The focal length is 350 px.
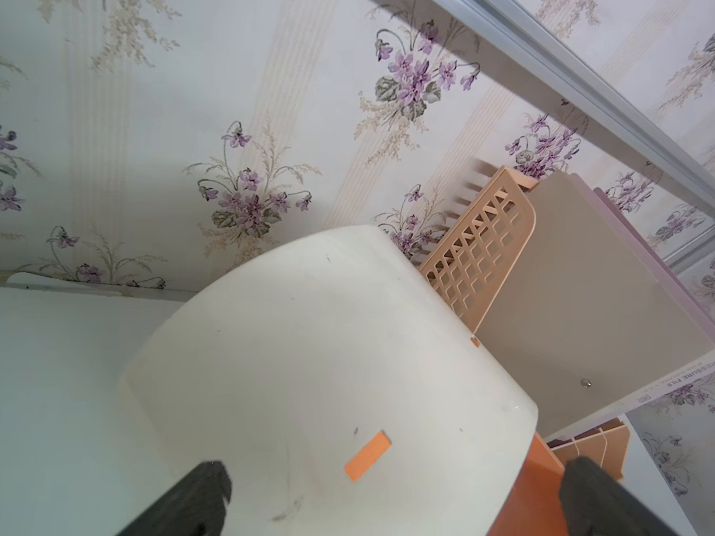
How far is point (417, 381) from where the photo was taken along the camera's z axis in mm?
178

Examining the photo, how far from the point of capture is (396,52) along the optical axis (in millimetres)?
322

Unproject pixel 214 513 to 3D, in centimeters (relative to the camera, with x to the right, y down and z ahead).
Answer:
(-3.6, 5.9, 9.3)

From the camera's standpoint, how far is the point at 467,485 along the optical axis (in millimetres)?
155

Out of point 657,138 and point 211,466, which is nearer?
point 211,466

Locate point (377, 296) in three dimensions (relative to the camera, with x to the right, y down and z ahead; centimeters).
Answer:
(1.3, 1.6, 20.4)

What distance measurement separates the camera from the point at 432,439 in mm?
163

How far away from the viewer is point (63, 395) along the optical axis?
0.330 metres

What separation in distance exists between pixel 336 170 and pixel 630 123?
337mm

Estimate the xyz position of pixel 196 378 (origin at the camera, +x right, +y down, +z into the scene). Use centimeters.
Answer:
(-7.4, 4.9, 17.3)

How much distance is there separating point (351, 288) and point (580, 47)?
35.8 centimetres

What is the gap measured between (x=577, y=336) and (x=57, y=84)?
505mm

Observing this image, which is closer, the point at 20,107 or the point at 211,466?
the point at 211,466

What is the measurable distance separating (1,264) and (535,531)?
1.712 ft

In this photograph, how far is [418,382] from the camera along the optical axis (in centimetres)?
17.9

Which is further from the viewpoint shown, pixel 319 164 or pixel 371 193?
pixel 371 193

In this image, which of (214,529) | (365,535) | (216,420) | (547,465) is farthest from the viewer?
(547,465)

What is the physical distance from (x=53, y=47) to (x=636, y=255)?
51.5cm

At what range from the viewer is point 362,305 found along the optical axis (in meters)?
0.196

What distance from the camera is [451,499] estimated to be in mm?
150

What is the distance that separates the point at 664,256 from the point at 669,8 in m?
0.578

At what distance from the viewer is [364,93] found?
34.3 cm

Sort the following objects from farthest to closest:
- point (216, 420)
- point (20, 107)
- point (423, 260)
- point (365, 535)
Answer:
point (423, 260) → point (20, 107) → point (216, 420) → point (365, 535)
